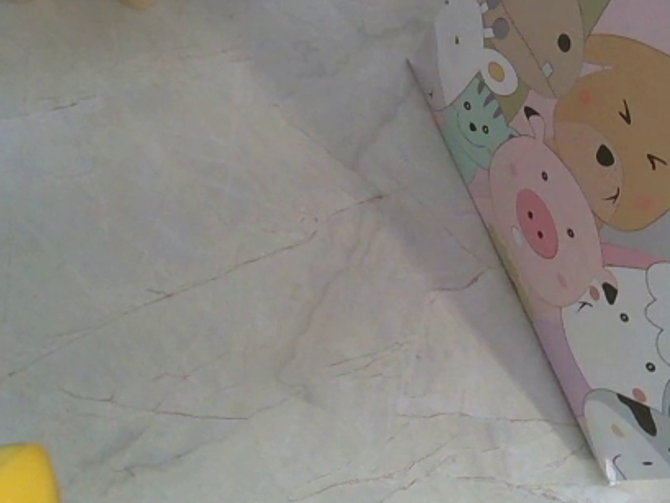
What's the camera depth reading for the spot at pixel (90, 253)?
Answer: About 8.9 inches.
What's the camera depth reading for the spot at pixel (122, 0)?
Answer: About 10.2 inches.
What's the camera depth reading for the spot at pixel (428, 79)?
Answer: About 11.4 inches.
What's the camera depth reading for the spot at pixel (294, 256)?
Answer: About 9.9 inches.
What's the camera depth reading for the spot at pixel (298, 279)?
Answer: About 9.8 inches.
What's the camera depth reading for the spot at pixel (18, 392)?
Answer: About 8.1 inches.
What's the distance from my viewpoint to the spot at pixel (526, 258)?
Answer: About 10.3 inches.
